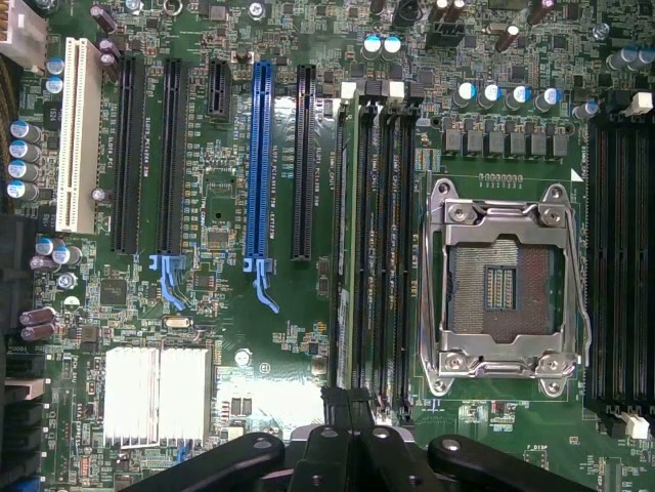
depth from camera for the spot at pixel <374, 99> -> 7.0 inches
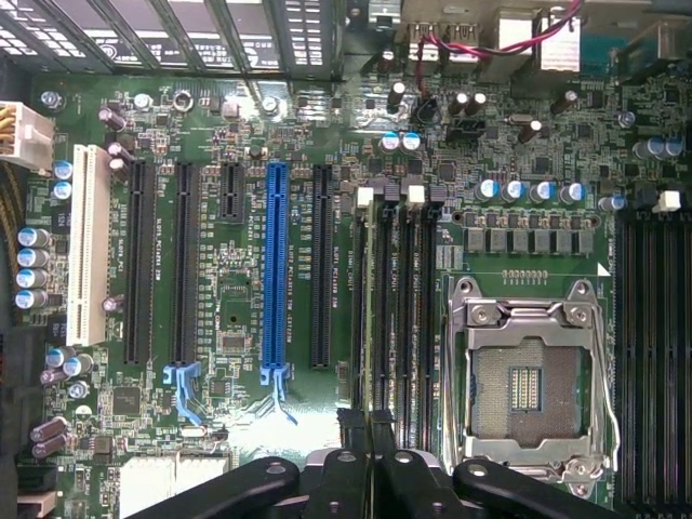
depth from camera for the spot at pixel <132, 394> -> 7.5 inches
